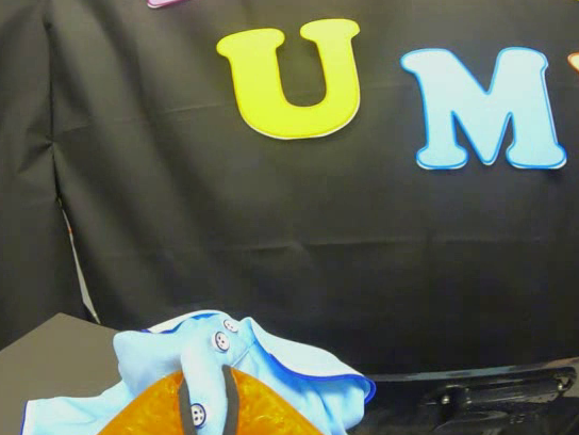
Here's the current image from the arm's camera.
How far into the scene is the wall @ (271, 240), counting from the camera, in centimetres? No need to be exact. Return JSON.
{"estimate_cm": 84}
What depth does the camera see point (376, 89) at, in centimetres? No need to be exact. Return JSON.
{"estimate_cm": 70}
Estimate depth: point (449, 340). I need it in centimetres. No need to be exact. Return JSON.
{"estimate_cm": 80}
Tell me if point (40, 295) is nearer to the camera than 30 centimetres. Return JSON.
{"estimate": false}
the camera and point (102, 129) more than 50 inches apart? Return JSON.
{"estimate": false}
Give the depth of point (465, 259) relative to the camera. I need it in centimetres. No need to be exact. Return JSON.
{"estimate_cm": 74}
